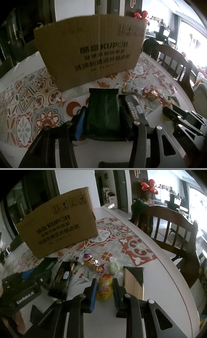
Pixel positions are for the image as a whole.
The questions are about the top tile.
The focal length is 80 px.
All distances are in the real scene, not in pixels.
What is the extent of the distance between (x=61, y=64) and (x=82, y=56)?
0.040 m

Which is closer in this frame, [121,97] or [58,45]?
[58,45]

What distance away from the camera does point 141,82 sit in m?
0.201

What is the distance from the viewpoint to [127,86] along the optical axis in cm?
17.9

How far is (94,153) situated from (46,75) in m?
0.262

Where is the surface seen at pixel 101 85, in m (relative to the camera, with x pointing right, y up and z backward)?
(-0.002, 0.006, -0.191)

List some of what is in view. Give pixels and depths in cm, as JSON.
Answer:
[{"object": "green packet", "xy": [103, 110], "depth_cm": 10.4}]

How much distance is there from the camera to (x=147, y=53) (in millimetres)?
366

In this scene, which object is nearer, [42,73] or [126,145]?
[126,145]

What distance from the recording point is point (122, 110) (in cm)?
10.4

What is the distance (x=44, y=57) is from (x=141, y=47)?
218mm

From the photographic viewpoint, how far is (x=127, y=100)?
14.8cm

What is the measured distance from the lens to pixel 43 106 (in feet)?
0.490

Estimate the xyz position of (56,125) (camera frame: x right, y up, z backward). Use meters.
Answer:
(-0.091, -0.075, -0.126)

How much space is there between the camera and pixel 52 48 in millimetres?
93

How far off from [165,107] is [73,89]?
0.211 metres

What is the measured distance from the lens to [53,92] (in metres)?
0.175

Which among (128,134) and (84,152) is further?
(84,152)
